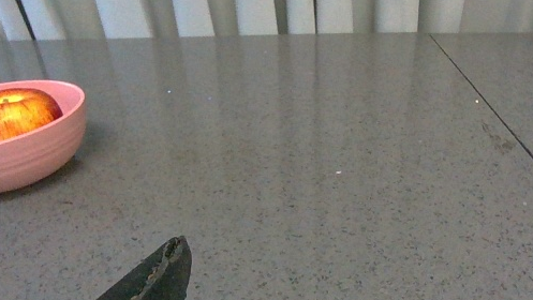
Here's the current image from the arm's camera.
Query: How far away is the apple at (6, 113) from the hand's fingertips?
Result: roughly 323 mm
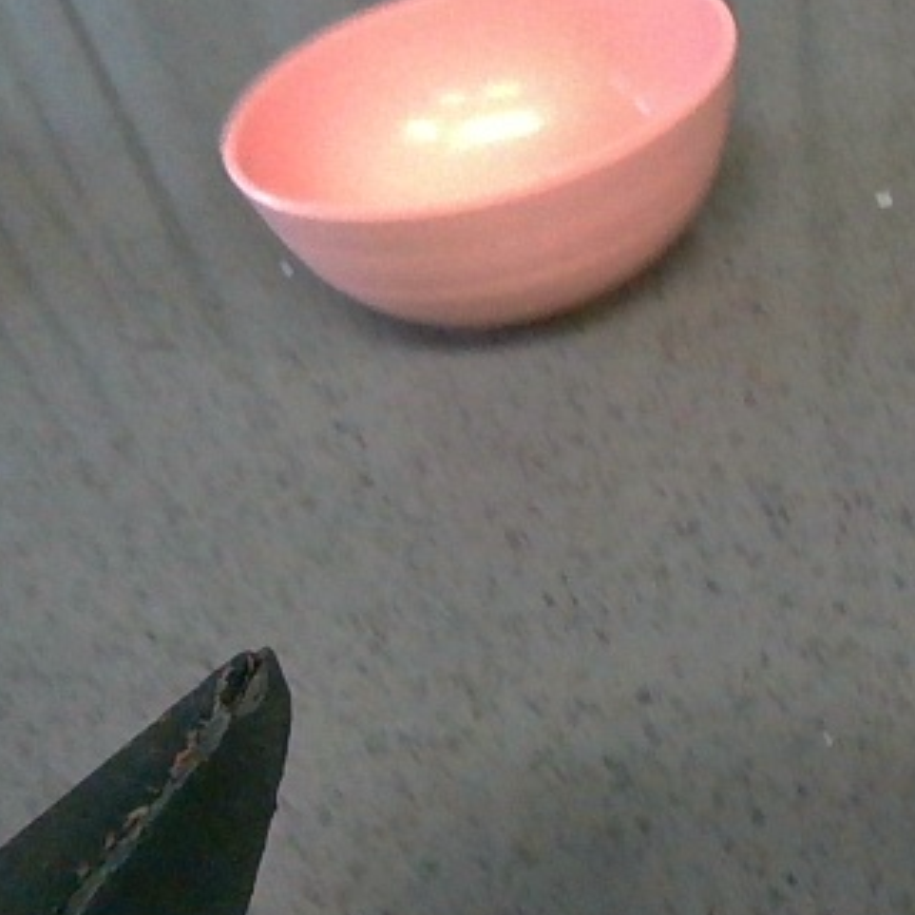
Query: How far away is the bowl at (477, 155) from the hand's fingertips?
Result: roughly 281 mm
